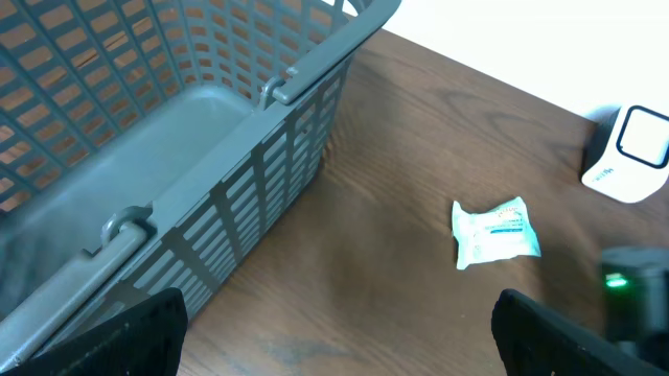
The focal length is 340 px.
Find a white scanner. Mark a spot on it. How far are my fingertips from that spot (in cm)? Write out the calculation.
Where the fingertips would meet: at (333, 308), depth ≈ 9.5 cm
White scanner: at (625, 173), depth ≈ 47.6 cm
Forward = object depth - fingertip depth = 47.6 - 9.5 = 38.1 cm
Right of the fingertips ≈ 41.0 cm
Down from the fingertips ≈ -5.5 cm
Straight-line distance = sqrt(forward^2 + right^2 + down^2) = sqrt(38.1^2 + 41.0^2 + (-5.5)^2) = 56.2 cm
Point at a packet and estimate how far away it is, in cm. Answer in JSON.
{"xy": [496, 235], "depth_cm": 43.1}
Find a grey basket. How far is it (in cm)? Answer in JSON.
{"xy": [150, 186], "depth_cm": 42.3}
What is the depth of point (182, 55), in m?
0.45
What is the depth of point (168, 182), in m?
0.43
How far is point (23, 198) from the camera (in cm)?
37.6
